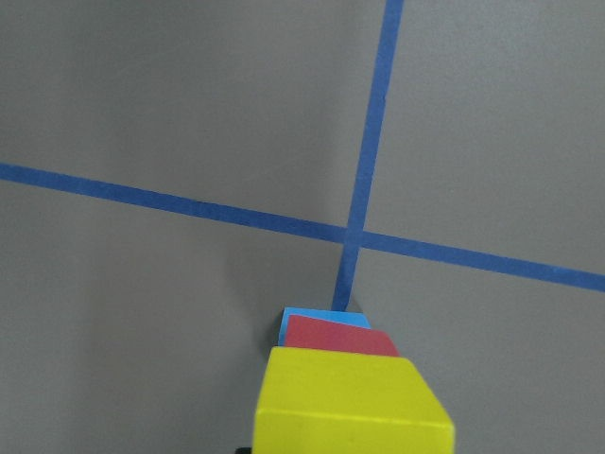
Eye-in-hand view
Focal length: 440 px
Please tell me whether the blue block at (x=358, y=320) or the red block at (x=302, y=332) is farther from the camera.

blue block

